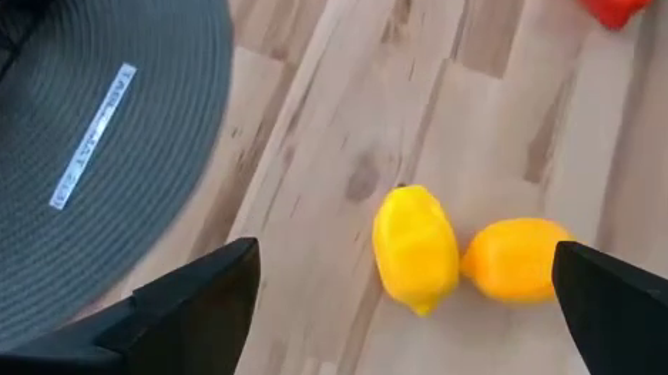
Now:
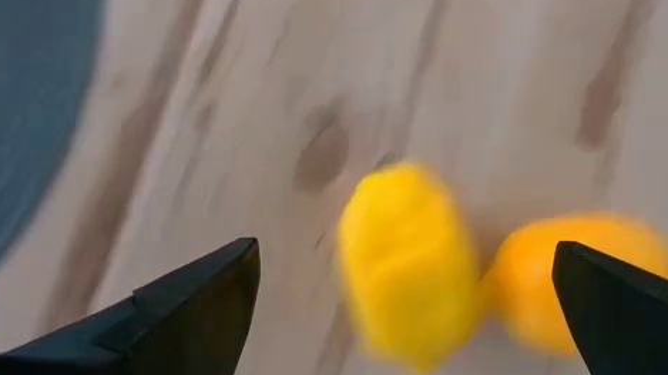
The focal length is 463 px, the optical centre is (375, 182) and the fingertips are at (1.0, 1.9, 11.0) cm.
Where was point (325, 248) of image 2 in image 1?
[362, 240]
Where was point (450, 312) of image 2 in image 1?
[443, 278]
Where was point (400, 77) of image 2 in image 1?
[411, 135]
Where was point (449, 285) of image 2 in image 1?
[442, 262]
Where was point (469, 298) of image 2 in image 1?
[454, 270]
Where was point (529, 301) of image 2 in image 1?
[492, 271]
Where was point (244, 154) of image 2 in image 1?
[312, 180]
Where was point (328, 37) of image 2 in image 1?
[366, 110]
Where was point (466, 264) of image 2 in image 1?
[451, 249]
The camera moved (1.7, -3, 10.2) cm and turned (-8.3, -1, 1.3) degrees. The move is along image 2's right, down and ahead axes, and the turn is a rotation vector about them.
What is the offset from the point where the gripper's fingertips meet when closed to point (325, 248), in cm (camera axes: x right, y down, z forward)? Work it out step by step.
In image 1: (362, 240)
Lens distortion: small
Without the rotation = (362, 240) rotated by (8.3, 1, -1.3) degrees = (371, 173)
Shift in y = 173 − 248 = -75 px
Pixels from centre = 173 − 182 = -9 px
Depth = (focal length × move down − pixels from centre × move ahead) ÷ shift = (463 × (-3) − (-9) × 10.2) ÷ (-75) = (-1389 − (-91.8)) ÷ (-75) = -1297.2 ÷ (-75) = 17.3 cm
Right of the camera = (x − centre x) × depth ÷ focal length = (325 − 375) × 17.3 ÷ 463 = -1.9 cm
Down from the camera = (y − centre y) × depth ÷ focal length = (248 − 182) × 17.3 ÷ 463 = 2.5 cm
Offset = (right, down, depth) − fingertips = (-1.9, 2.5, 17.3) − (1.0, 1.9, 11.0) = (-2.9, 0.6, 6.3) cm
Between the fingers? no
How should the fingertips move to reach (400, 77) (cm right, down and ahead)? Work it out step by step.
In image 1: (411, 135)
Lens distortion: small
Without the rotation = (411, 135) rotated by (8.3, 1, -1.3) degrees = (418, 65)
Shift in x = 418 − 400 = 18 px
Pixels from centre = 418 − 375 = 43 px
Depth = (focal length × move right − pixels from centre × move ahead) ÷ shift = (463 × 1.7 − 43 × 10.2) ÷ 18 = (787.1 − 438.6) ÷ 18 = 348.5 ÷ 18 = 19.4 cm
Right of the camera = (x − centre x) × depth ÷ focal length = (400 − 375) × 19.4 ÷ 463 = 1.0 cm
Down from the camera = (y − centre y) × depth ÷ focal length = (77 − 182) × 19.4 ÷ 463 = -4.4 cm
Offset = (right, down, depth) − fingertips = (1.0, -4.4, 19.4) − (1.0, 1.9, 11.0) = (0.0, -6.3, 8.4) cm
Between the fingers? no
